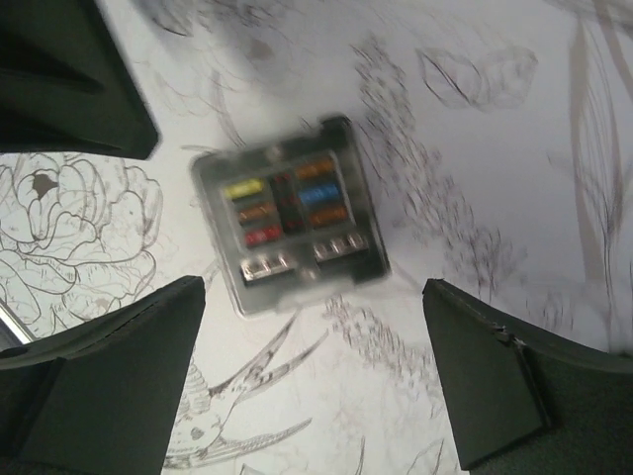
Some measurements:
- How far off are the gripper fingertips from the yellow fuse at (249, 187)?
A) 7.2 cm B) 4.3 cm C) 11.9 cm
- A
